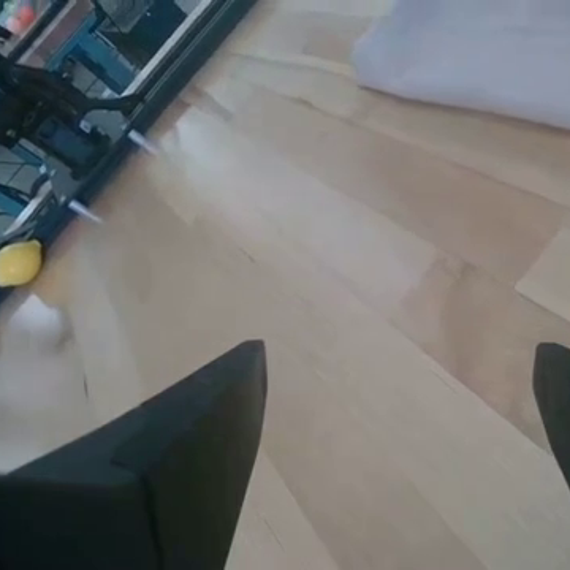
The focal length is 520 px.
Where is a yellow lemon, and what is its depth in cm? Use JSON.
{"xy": [19, 255], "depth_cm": 57.6}
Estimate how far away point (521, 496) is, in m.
0.190
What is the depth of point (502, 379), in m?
0.216
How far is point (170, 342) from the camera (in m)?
0.372
